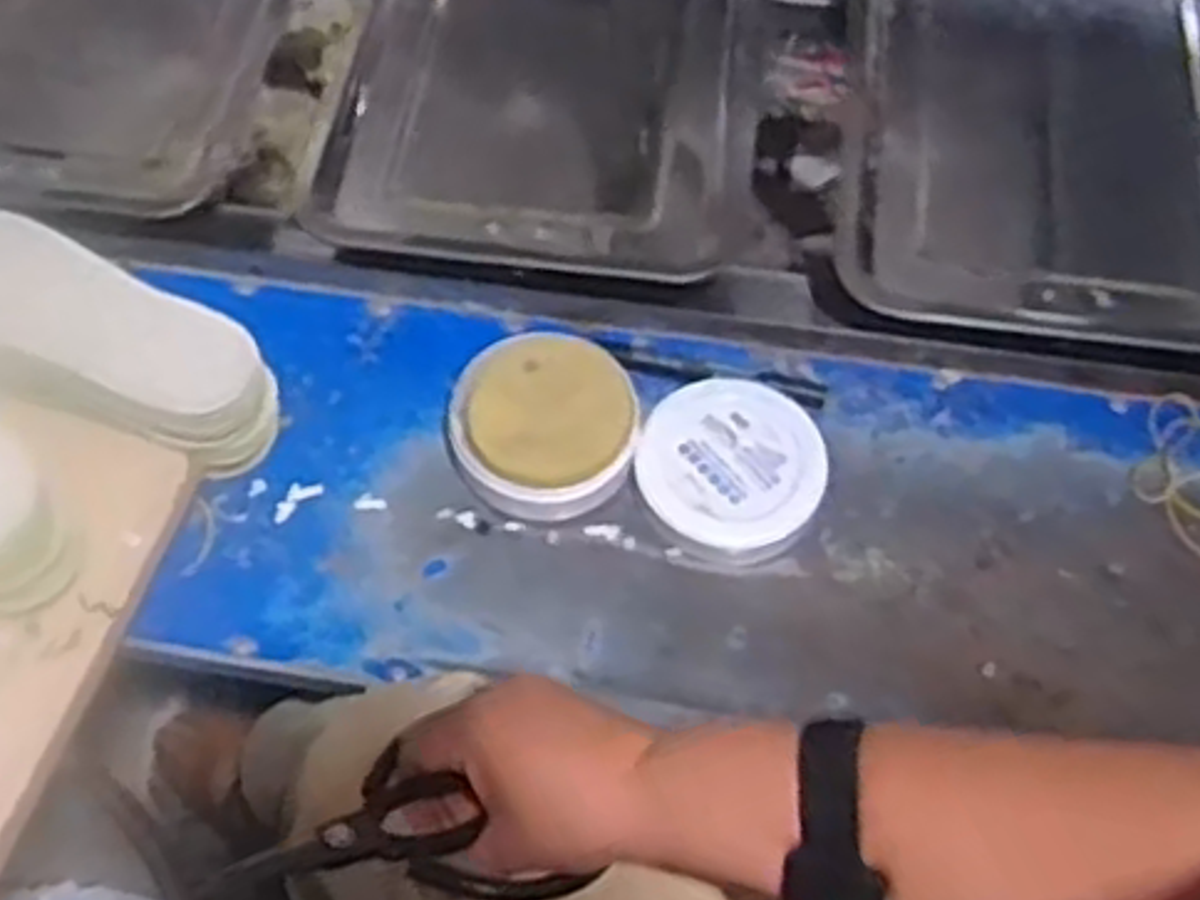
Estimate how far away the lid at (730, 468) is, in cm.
76.7
